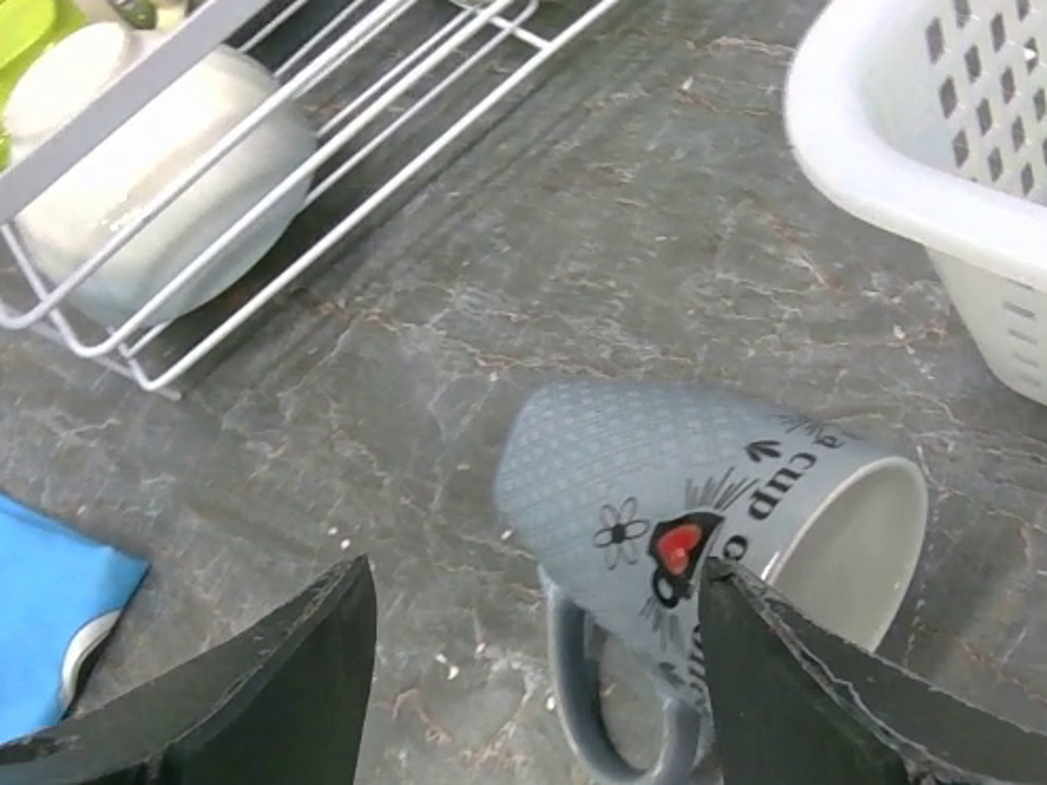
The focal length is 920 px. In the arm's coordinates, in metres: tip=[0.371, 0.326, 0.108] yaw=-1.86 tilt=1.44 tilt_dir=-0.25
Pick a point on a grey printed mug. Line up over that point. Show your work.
Grey printed mug: at (658, 477)
Going straight down, the gripper lands at: (660, 730)
Gap right in the image ≈ 0.016 m
Gap up in the image ≈ 0.035 m
Image right, in the arm's axes = (cos(yaw), sin(yaw)) = (cos(-1.86), sin(-1.86)) = (-0.285, -0.958)
Image up, in the arm's axes = (-sin(yaw), cos(yaw)) = (0.958, -0.285)
Move = gap right × image right + gap up × image up = 0.016 × (-0.285, -0.958) + 0.035 × (0.958, -0.285) = (0.029, -0.025) m
Goal = tip + move = (0.371, 0.326) + (0.029, -0.025) = (0.400, 0.301) m
Length of the move = √(0.029² + (-0.025)²) = 0.038 m
Lined up before moving (within 0.02 m)? 0.038 ≥ 0.02, so no
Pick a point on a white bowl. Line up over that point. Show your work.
White bowl: at (111, 185)
Going straight down, the gripper lands at: (660, 730)
Gap right in the image ≈ -0.156 m
Gap up in the image ≈ 0.173 m
Image right, in the arm's axes = (cos(yaw), sin(yaw)) = (cos(-1.86), sin(-1.86)) = (-0.285, -0.958)
Image up, in the arm's axes = (-sin(yaw), cos(yaw)) = (0.958, -0.285)
Move = gap right × image right + gap up × image up = -0.156 × (-0.285, -0.958) + 0.173 × (0.958, -0.285) = (0.210, 0.100) m
Goal = tip + move = (0.371, 0.326) + (0.210, 0.100) = (0.581, 0.426) m
Length of the move = √(0.210² + 0.100²) = 0.233 m
Lined up before moving (within 0.02 m)? 0.233 ≥ 0.02, so no
